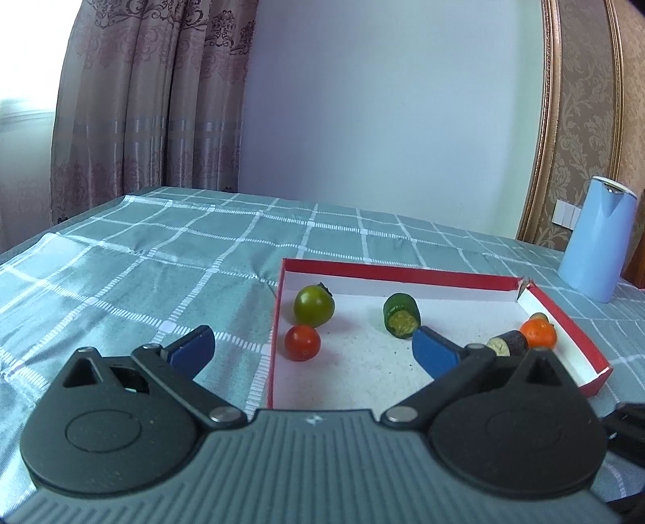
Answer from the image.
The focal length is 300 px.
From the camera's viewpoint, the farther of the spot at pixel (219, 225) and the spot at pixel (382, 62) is the spot at pixel (382, 62).
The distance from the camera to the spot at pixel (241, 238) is 417 millimeters.
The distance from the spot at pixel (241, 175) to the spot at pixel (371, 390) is 1291 millimeters.
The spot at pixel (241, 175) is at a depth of 1338 millimeters.
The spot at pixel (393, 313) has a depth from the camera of 248 millimeters.
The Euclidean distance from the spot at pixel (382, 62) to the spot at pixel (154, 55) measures 824 millimeters.
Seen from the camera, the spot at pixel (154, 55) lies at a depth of 646 millimeters.
